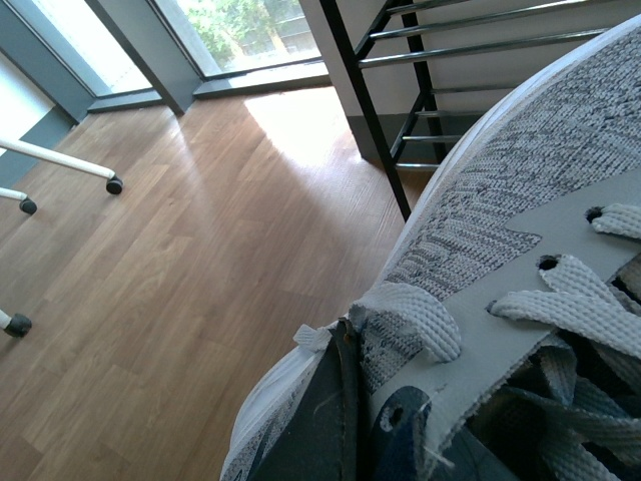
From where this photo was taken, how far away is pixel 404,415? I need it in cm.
It's roughly 6.7 centimetres from the lens.
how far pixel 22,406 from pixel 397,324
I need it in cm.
My estimate is 112.2 centimetres.
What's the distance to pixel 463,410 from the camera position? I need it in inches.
Around 2.5 inches.
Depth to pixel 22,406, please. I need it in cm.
Roughly 89.6 centimetres from the viewpoint.
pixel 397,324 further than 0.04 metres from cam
Yes
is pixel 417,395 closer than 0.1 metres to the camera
Yes
